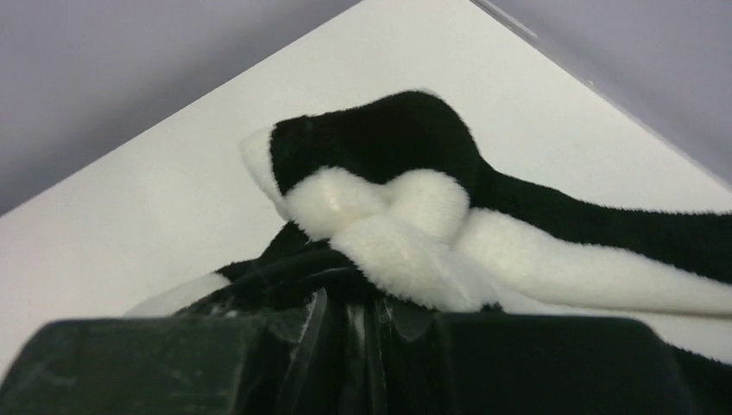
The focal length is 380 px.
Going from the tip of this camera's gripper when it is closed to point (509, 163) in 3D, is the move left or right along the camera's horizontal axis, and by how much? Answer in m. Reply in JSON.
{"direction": "right", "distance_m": 0.131}

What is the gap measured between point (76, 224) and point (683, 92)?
568 millimetres

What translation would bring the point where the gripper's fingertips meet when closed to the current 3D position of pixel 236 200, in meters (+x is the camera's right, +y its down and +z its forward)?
(-0.119, -0.025, 0.214)

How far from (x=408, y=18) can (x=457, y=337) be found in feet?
1.485

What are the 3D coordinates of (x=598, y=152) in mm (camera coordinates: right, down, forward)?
(199, -46, 314)

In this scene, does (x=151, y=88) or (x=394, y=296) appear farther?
(x=151, y=88)

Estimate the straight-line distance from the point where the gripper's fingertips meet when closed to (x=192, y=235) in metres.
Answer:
0.260

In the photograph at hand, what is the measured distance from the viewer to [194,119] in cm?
41.8

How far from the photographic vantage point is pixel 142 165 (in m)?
0.404

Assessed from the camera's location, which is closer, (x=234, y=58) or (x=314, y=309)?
(x=314, y=309)

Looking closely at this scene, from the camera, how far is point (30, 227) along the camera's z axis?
1.298 ft

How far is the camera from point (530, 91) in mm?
353

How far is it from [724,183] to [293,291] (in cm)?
35.5

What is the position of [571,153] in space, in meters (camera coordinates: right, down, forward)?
(0.179, -0.046, 0.319)

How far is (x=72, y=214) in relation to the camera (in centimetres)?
39.3

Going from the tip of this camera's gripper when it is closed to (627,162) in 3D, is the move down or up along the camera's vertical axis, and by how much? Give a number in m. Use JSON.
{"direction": "up", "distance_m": 0.055}

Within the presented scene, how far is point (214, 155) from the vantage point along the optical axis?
391 millimetres

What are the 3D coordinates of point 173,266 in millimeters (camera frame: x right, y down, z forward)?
(-176, 55, 345)

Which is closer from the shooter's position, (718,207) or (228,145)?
(718,207)

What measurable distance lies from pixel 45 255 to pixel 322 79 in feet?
1.110

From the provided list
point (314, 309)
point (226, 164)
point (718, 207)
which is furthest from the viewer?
point (226, 164)

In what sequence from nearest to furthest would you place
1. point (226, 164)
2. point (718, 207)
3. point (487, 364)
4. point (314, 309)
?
1. point (487, 364)
2. point (314, 309)
3. point (718, 207)
4. point (226, 164)

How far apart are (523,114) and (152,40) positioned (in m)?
0.398

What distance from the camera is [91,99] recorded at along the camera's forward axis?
16.58 inches

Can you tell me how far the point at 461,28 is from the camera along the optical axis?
1.319 ft

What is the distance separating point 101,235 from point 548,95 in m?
0.458

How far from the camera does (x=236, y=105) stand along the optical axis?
41.6 centimetres
